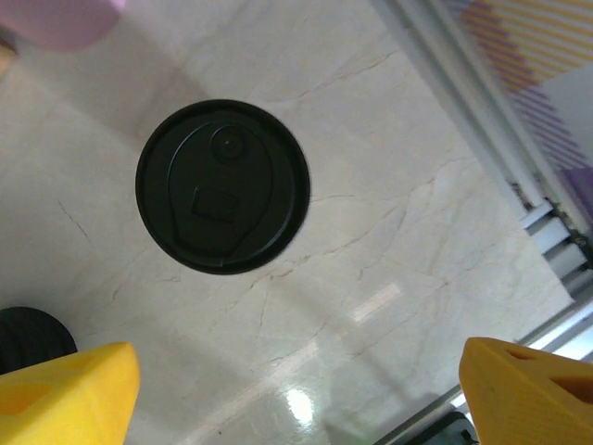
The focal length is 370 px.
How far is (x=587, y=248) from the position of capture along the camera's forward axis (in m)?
0.329

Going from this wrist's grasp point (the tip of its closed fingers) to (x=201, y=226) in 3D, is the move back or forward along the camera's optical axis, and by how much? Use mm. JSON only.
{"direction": "forward", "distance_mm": 86}

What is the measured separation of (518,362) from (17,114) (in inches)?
14.01

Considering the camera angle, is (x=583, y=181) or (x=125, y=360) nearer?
(x=125, y=360)

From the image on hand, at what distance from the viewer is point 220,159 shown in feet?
0.577

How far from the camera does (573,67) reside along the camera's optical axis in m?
0.270

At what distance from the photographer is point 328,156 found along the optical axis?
0.294 metres

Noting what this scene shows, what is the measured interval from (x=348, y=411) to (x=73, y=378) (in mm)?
296

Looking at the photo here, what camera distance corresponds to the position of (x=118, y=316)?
0.997ft

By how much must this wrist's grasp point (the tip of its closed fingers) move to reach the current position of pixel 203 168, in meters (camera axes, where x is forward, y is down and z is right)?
(0.083, -0.062, -0.044)

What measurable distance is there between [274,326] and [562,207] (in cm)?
28.0

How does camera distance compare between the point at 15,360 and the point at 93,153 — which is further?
the point at 93,153

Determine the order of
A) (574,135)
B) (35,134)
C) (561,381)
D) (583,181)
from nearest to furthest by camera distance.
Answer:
(561,381)
(35,134)
(574,135)
(583,181)

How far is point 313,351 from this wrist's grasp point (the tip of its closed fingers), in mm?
232

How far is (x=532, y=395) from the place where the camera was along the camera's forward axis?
0.067 metres

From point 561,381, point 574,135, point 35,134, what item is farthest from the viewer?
point 574,135

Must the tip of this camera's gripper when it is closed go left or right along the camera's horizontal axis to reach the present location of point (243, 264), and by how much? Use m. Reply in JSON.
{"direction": "left", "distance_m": 0.026}

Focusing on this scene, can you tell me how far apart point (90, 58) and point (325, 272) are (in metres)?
0.252

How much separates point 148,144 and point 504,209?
0.918 feet

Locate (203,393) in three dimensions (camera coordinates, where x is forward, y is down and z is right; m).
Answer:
(0.313, 0.147, -0.077)

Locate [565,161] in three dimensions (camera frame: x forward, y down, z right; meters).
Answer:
(0.336, -0.058, 0.255)

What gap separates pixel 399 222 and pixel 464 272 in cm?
7.1

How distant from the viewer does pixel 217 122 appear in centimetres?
17.5

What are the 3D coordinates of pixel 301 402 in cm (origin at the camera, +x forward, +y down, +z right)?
(31.6, 15.6, 0.8)

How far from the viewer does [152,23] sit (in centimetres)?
27.9

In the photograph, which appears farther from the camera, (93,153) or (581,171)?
(581,171)

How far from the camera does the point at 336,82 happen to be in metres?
0.288
